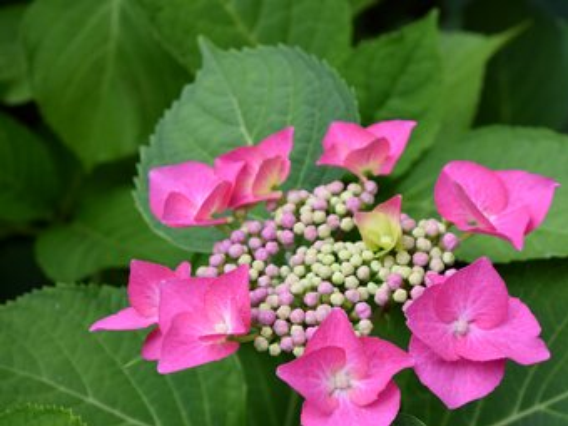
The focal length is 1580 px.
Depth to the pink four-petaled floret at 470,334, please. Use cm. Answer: 39.3 cm
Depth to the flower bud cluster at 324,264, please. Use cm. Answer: 41.5 cm
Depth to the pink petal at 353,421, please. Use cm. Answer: 38.7 cm
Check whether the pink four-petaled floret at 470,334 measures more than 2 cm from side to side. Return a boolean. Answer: True
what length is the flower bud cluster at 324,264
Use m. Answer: 0.068 m
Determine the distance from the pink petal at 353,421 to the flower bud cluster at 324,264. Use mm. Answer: 48 mm
